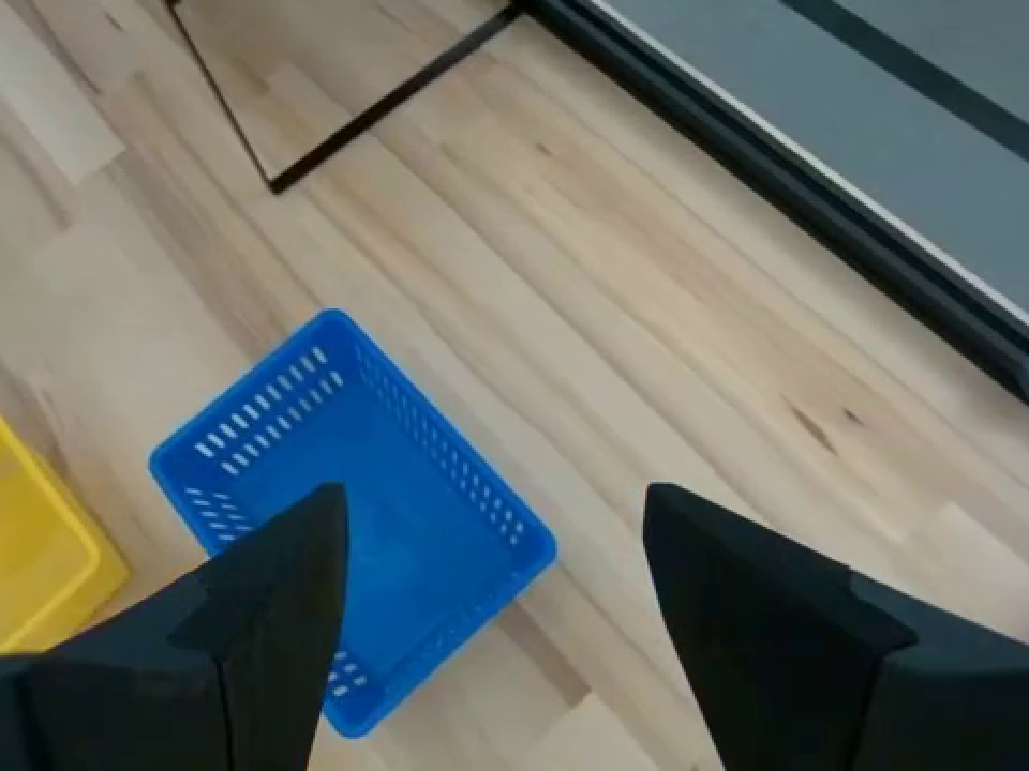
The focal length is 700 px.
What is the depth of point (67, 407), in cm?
39.1
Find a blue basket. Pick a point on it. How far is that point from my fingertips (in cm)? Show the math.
Where the fingertips would meet: at (506, 508), depth ≈ 10.9 cm
Blue basket: at (324, 418), depth ≈ 36.9 cm
Ahead = object depth - fingertip depth = 36.9 - 10.9 = 26.0 cm
Right of the fingertips ≈ -7.1 cm
Down from the fingertips ≈ -0.3 cm
Straight-line distance = √(ahead² + right² + down²) = √(26.0² + (-7.1)² + (-0.3)²) = 27.0 cm
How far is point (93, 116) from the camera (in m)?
0.461
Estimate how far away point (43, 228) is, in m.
0.434
